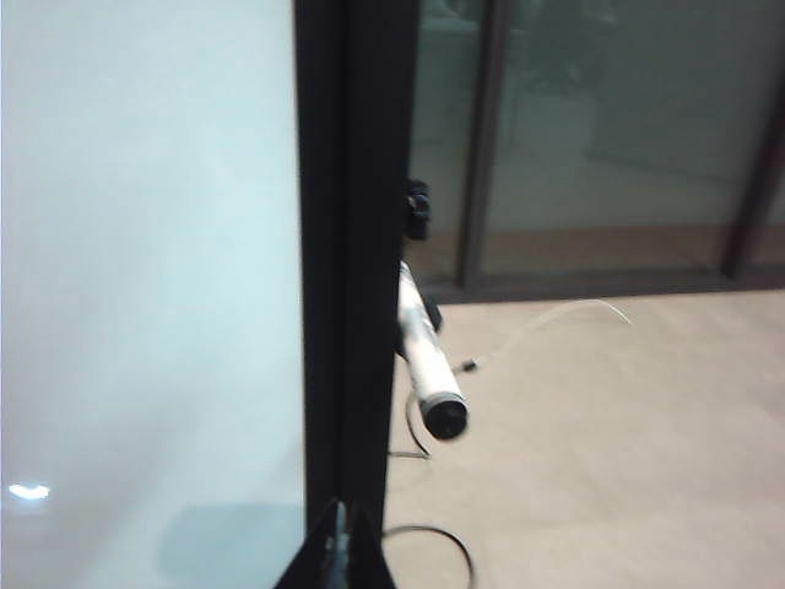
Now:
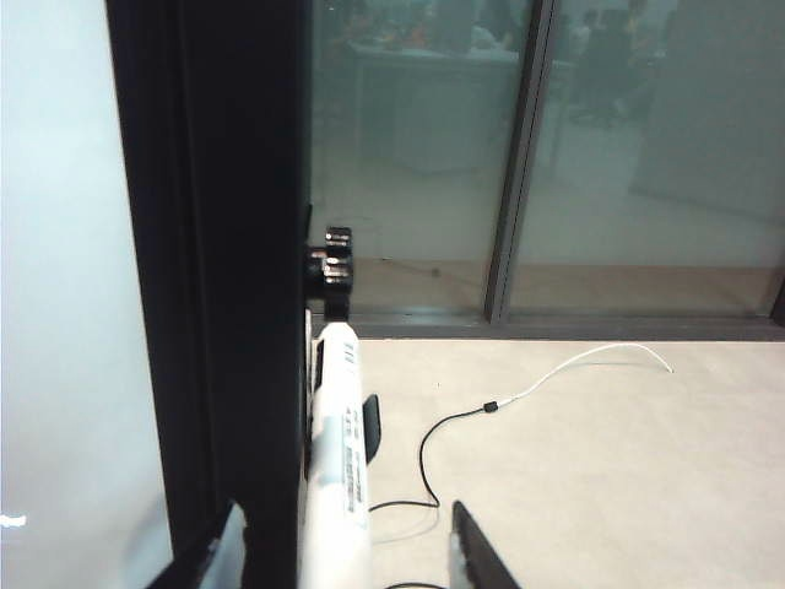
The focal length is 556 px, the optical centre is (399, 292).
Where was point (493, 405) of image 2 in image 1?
[471, 364]
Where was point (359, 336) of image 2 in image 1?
hidden
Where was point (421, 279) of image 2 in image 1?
hidden
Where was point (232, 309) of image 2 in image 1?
[364, 226]
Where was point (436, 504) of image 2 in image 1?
[425, 457]
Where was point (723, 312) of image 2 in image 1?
[677, 267]
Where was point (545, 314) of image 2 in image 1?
[514, 278]
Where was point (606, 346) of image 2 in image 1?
[572, 305]
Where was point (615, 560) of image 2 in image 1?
[588, 494]
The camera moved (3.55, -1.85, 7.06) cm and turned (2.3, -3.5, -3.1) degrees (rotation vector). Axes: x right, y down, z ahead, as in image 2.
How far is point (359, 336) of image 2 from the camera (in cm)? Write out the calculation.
Same point in image 1: hidden, so can't triangulate
Depth: about 181.4 cm
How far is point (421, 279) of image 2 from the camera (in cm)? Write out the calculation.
Same point in image 1: hidden, so can't triangulate
Depth: about 179.6 cm
